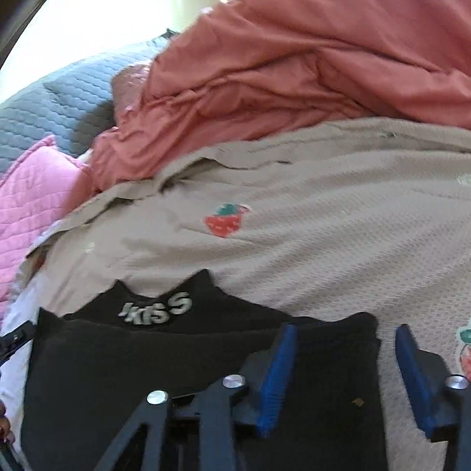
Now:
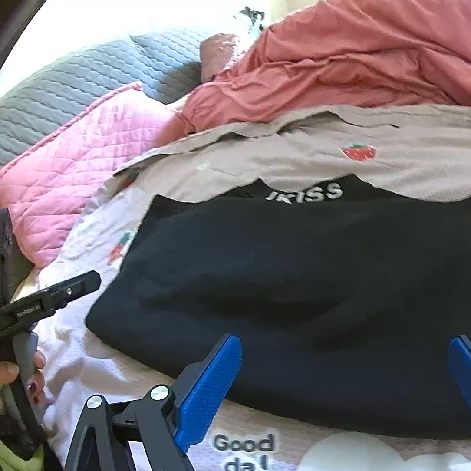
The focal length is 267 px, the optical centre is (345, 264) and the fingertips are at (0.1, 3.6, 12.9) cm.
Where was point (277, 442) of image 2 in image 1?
out of view
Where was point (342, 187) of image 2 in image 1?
[191, 294]
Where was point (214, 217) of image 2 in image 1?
[68, 351]
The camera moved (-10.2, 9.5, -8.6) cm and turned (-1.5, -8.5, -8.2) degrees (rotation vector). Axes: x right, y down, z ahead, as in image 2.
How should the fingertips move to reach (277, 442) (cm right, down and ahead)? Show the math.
In image 1: out of view, so can't triangulate
Depth by eye ≈ 13.5 cm
Right of the camera ≈ -4.2 cm
Down from the camera ≈ 11.0 cm
From the fingertips = (right, down, depth) − fingertips = (-4.2, 11.0, 13.5) − (0.1, 3.6, 12.9) = (-4.3, 7.4, 0.6) cm
Between the fingers? no
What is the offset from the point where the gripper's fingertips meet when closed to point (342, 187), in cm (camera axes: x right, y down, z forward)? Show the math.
In image 1: (191, 294)
Lens distortion: too large to triangulate
Depth by eye ≈ 30.5 cm
Right of the camera ≈ -0.3 cm
Down from the camera ≈ -9.1 cm
From the fingertips = (right, down, depth) − fingertips = (-0.3, -9.1, 30.5) − (0.1, 3.6, 12.9) = (-0.4, -12.7, 17.6) cm
Between the fingers? no
